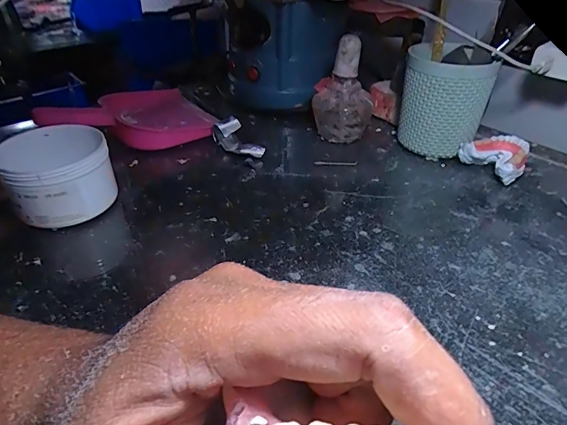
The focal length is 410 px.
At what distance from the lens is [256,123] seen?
554mm

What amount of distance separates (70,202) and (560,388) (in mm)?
386

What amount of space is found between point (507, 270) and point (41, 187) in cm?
38.7

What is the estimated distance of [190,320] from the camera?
93mm

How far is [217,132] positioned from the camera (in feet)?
1.625

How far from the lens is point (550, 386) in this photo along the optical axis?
0.244 meters

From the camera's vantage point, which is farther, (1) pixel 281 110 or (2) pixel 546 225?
(1) pixel 281 110

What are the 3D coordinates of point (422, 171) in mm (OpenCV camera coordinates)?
(155, -46, 454)

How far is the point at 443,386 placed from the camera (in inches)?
3.26

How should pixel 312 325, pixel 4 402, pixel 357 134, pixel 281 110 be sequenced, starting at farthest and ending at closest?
pixel 281 110 → pixel 357 134 → pixel 4 402 → pixel 312 325

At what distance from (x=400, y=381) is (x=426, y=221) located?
31.5cm

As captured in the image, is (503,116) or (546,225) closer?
(546,225)

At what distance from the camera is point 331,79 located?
48.0 centimetres

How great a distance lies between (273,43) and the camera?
0.525 m

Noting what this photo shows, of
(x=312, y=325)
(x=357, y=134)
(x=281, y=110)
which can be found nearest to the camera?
(x=312, y=325)

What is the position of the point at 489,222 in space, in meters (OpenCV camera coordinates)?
(0.192, 0.009, 0.379)

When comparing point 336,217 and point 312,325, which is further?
point 336,217

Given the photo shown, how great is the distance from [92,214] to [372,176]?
28.6cm

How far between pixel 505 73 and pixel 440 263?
0.337 metres

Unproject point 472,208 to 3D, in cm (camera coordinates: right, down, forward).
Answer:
(18.4, -0.4, 39.7)

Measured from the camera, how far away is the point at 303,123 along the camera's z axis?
54.6 centimetres

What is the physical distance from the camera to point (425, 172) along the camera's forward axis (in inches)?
17.81

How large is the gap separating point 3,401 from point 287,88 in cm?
48.8
